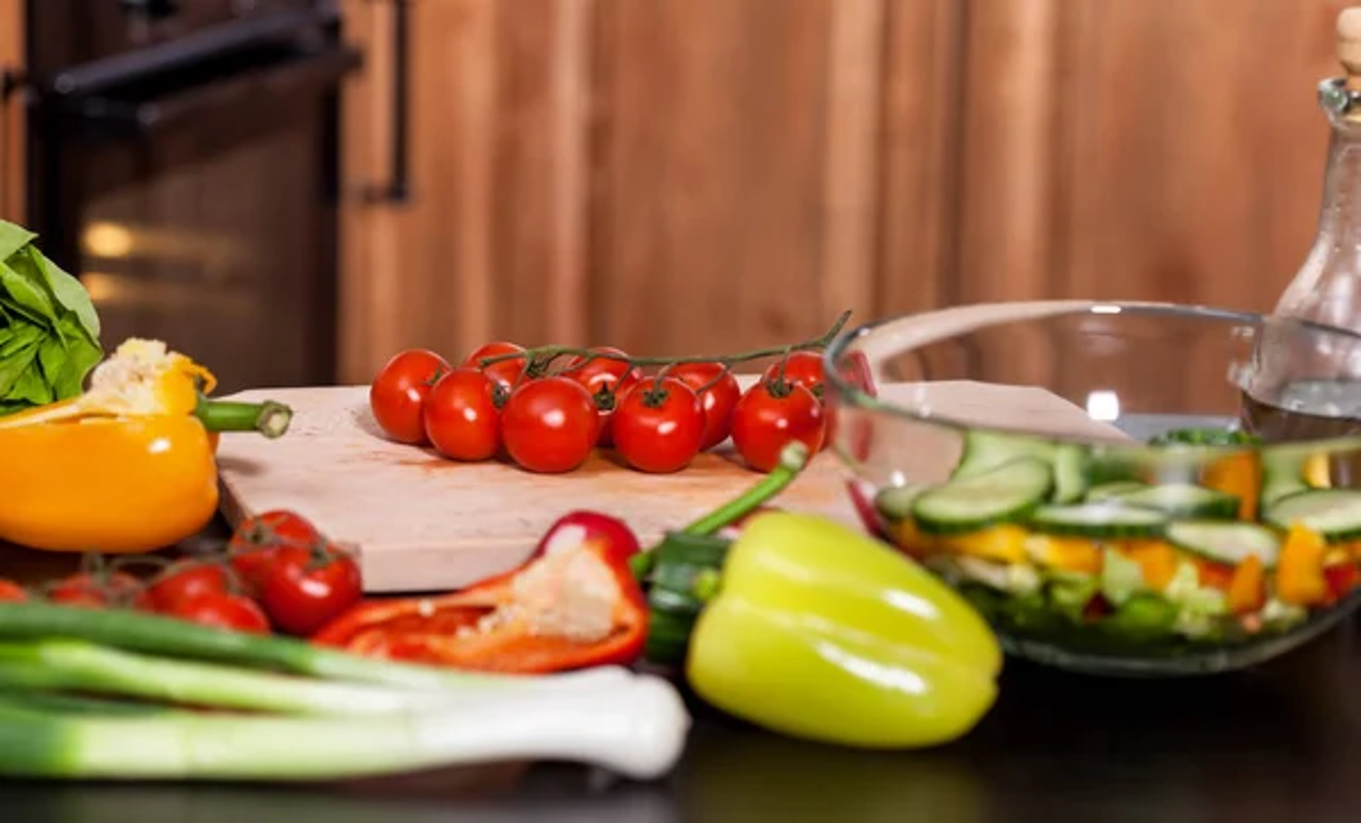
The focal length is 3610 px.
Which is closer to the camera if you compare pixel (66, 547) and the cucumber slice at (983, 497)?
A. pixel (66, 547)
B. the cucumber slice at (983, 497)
B
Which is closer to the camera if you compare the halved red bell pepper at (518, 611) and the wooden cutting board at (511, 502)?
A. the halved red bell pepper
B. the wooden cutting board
A
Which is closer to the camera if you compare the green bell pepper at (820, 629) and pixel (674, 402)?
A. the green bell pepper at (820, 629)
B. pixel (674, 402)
A
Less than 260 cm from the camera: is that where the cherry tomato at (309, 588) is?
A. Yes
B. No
A
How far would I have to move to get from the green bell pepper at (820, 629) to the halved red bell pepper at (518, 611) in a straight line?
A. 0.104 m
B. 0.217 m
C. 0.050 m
A
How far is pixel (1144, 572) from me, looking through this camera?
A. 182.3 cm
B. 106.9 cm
B
